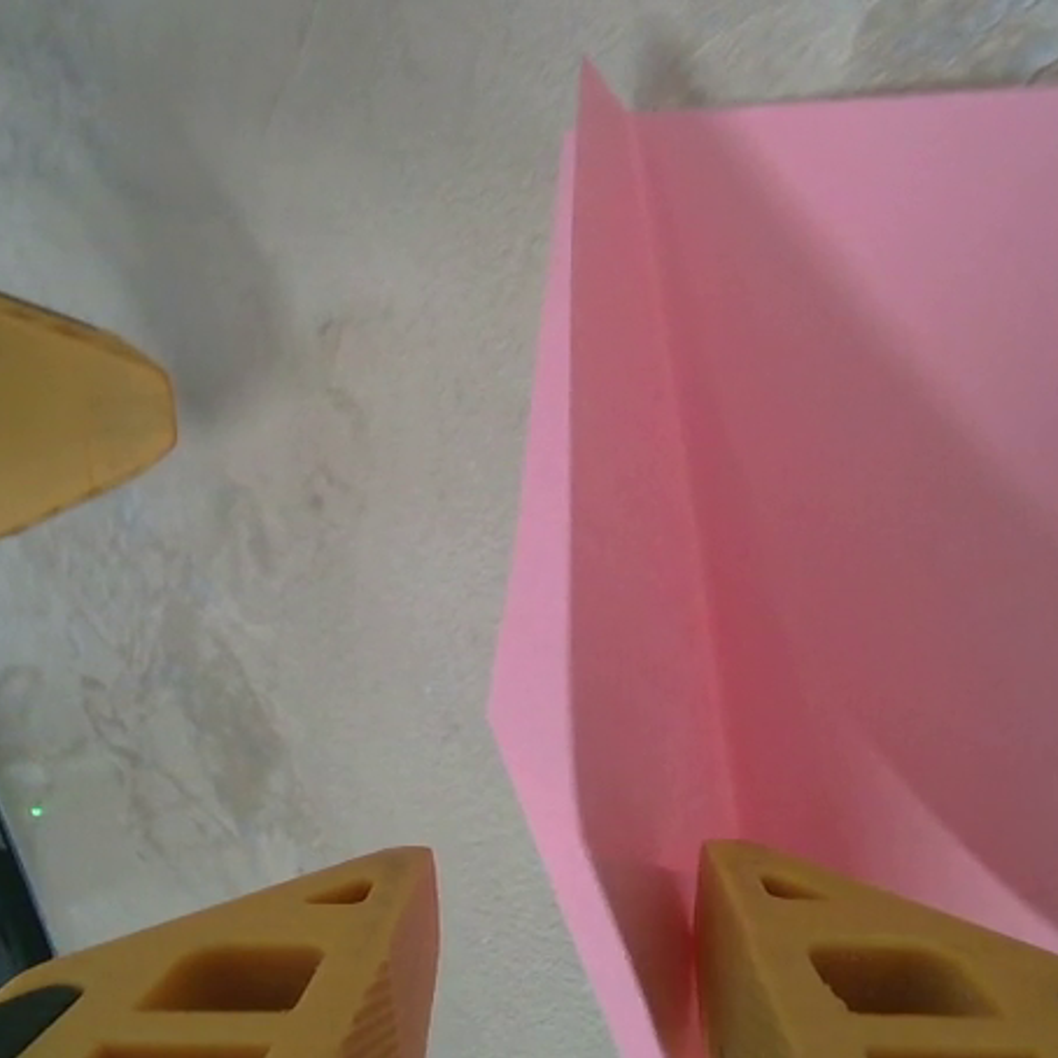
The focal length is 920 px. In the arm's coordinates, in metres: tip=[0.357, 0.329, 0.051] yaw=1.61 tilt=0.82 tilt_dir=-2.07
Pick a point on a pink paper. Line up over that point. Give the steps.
Pink paper: pixel (924, 408)
Going straight down, the gripper lands at: (767, 791)
Gap right in the image ≈ 0.020 m
Gap up in the image ≈ 0.049 m
Image right, in the arm's axes = (cos(yaw), sin(yaw)) = (cos(1.61), sin(1.61)) = (-0.039, 0.999)
Image up, in the arm's axes = (-sin(yaw), cos(yaw)) = (-0.999, -0.039)
Move = gap right * image right + gap up * image up = 0.020 * (-0.039, 0.999) + 0.049 * (-0.999, -0.039) = (-0.050, 0.018) m
New position = tip + move = (0.357, 0.329) + (-0.050, 0.018) = (0.307, 0.347) m
Length of the move = sqrt((-0.050)^2 + 0.018^2) = 0.053 m
Lined up before the move (within 0.02 m)? 0.053 >= 0.02, so no
